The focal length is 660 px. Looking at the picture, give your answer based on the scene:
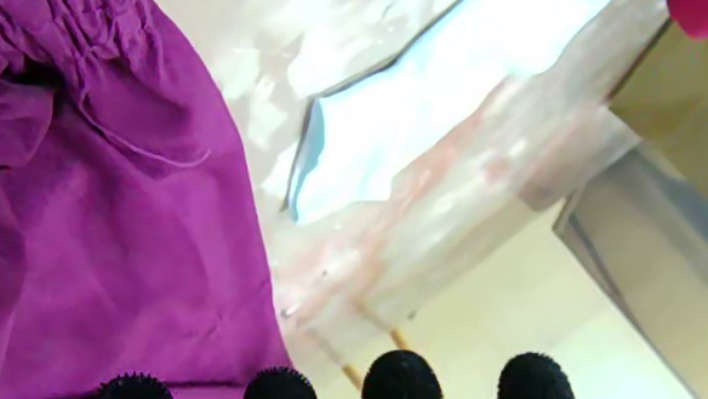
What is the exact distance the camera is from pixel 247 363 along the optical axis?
360mm

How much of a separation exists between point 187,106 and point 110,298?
96mm

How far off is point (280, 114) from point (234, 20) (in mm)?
46

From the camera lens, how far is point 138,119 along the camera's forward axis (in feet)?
0.468

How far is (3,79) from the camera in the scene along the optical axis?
5.01 inches

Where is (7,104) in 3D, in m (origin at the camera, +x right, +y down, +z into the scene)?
(-0.059, -0.016, 0.125)

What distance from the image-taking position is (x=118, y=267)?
0.199 meters

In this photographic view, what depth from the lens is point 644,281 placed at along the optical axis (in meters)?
0.761

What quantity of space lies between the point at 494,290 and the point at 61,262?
0.589 m

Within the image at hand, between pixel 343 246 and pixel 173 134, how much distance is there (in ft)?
0.638

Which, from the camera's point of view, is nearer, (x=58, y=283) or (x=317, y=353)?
(x=58, y=283)

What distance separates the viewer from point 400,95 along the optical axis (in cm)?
25.2

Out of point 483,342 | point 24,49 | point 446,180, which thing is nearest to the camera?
point 24,49

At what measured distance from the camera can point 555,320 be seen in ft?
2.357

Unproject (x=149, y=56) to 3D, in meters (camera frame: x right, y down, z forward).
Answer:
(-0.036, -0.025, 0.128)

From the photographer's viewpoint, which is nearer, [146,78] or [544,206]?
[146,78]

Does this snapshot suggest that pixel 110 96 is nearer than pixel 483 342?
Yes

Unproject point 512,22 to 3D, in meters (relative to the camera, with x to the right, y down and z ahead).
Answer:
(0.064, -0.069, 0.272)

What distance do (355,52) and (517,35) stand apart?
103mm

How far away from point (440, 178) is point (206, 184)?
0.623 ft

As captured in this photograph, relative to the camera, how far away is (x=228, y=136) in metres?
0.185

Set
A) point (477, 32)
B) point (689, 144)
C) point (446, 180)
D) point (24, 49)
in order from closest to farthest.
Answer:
point (24, 49) < point (477, 32) < point (446, 180) < point (689, 144)

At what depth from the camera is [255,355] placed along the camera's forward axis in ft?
1.180
